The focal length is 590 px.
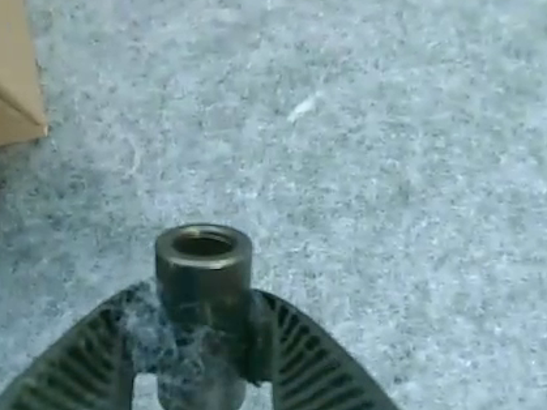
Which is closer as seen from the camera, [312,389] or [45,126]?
[312,389]

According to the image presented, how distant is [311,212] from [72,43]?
94 millimetres

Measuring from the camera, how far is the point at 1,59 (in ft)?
0.49

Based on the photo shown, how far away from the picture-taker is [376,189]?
185mm

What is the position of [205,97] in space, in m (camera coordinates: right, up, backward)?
(-0.022, 0.034, -0.186)

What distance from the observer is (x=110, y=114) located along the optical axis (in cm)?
18.4

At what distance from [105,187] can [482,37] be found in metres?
0.13

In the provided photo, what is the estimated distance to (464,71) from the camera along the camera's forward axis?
19.1 cm

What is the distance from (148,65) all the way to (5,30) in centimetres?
4.4

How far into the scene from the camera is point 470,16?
19.4cm

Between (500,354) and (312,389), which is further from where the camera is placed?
(500,354)

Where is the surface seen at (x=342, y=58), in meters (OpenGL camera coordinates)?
(0.022, 0.047, -0.190)

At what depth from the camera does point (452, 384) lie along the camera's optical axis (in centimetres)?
18.0

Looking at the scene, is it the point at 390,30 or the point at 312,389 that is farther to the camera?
the point at 390,30

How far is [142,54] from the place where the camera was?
186 mm

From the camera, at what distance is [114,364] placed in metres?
0.10

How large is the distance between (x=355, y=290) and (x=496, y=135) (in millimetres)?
66

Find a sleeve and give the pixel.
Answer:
(201,269)
